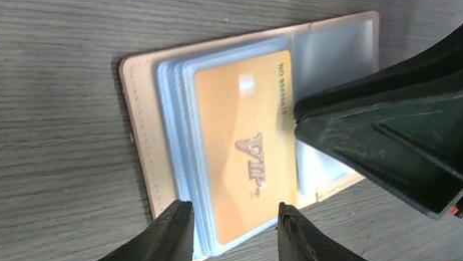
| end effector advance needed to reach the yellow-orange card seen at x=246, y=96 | 6.0 centimeters |
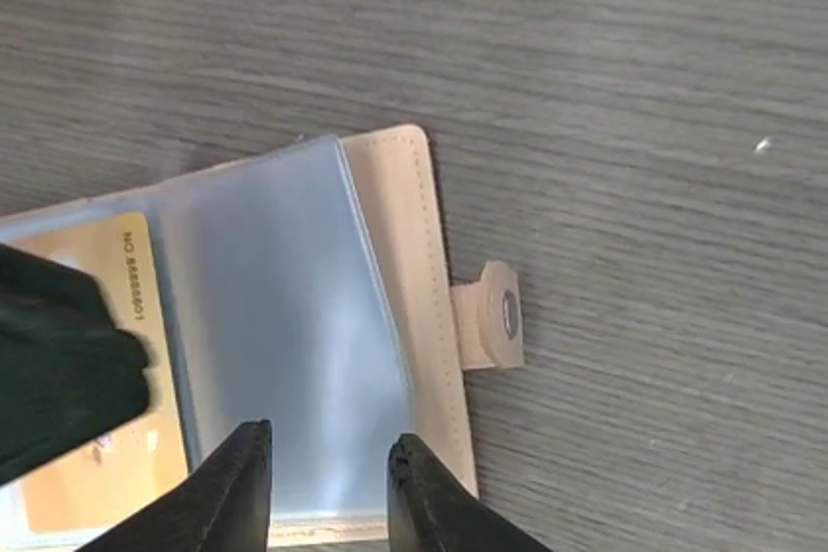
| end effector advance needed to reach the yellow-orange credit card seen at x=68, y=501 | 2.9 centimeters |
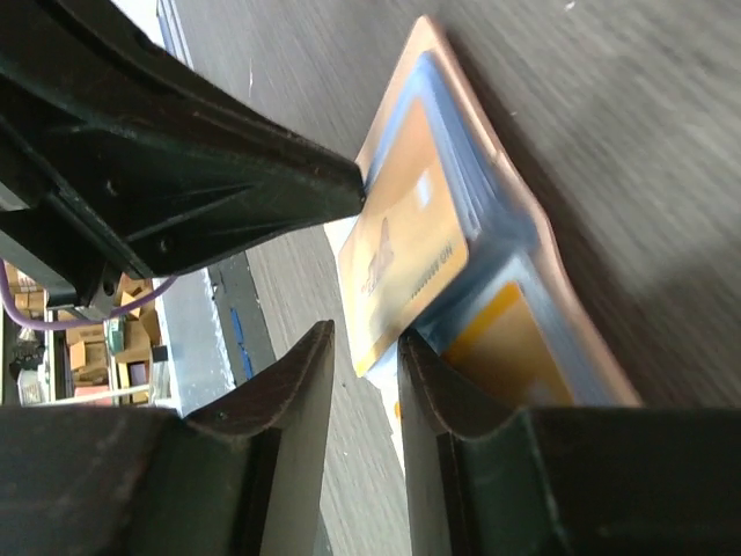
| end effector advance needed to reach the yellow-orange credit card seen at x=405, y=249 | 0.8 centimeters |
